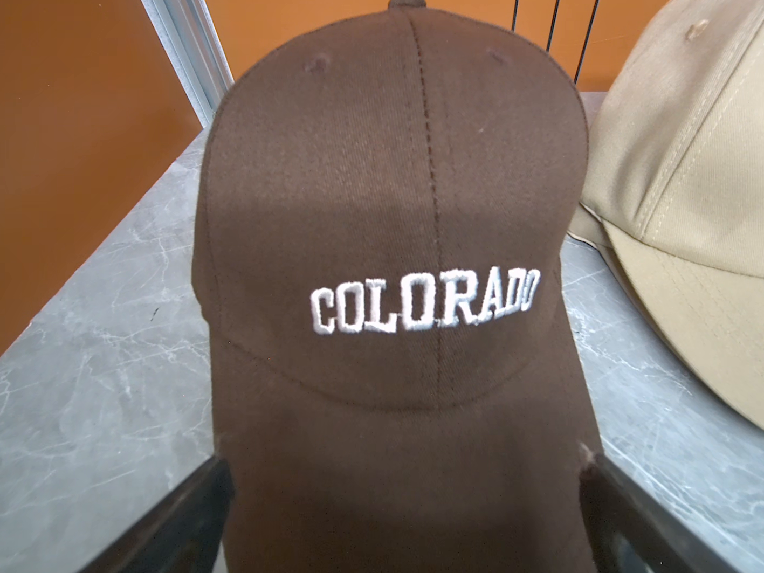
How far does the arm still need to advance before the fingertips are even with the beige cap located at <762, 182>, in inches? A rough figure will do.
4 inches.

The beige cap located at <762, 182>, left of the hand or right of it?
Right.

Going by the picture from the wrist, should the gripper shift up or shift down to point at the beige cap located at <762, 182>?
Up.

